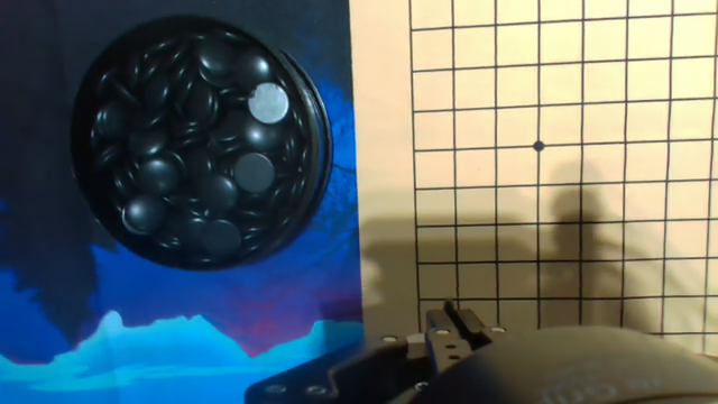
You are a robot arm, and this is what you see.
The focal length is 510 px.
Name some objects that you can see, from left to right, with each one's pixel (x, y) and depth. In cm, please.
1. blue mouse pad: [84, 319]; 33.2 cm
2. black go stone: [111, 124]; 26.7 cm
3. black go stone: [141, 145]; 27.0 cm
4. black go stone: [143, 214]; 27.7 cm
5. black go stone: [157, 175]; 27.3 cm
6. black go stone: [157, 89]; 26.4 cm
7. black go stone: [189, 228]; 27.3 cm
8. black bowl: [198, 143]; 26.9 cm
9. black go stone: [199, 163]; 26.9 cm
10. black go stone: [201, 101]; 26.4 cm
11. black go stone: [215, 57]; 26.1 cm
12. black go stone: [219, 194]; 26.6 cm
13. black go stone: [220, 238]; 26.8 cm
14. black go stone: [252, 172]; 25.9 cm
15. black go stone: [252, 64]; 25.8 cm
16. black go stone: [263, 137]; 26.1 cm
17. black go stone: [268, 103]; 25.6 cm

